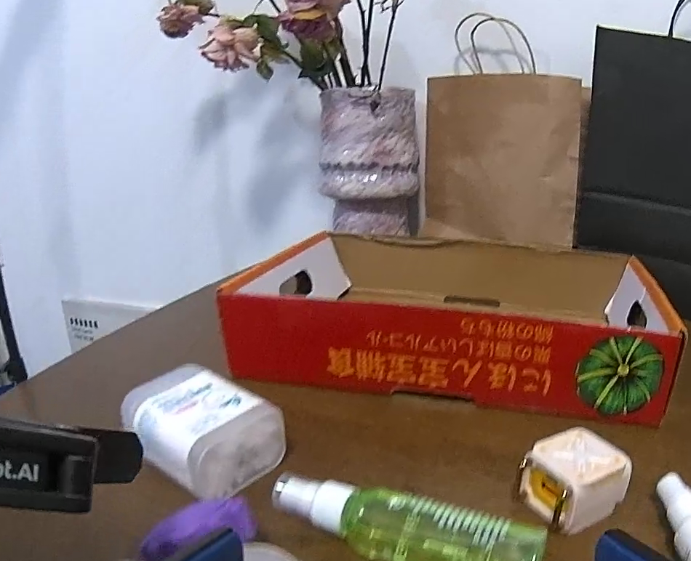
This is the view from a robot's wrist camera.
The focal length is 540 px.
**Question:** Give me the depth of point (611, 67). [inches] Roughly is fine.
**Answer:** ~21 in

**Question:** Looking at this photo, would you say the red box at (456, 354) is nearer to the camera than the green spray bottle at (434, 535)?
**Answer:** no

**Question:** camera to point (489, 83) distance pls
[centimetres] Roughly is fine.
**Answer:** ~64 cm

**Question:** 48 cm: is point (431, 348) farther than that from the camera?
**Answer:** no

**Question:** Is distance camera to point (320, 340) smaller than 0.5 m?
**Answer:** yes

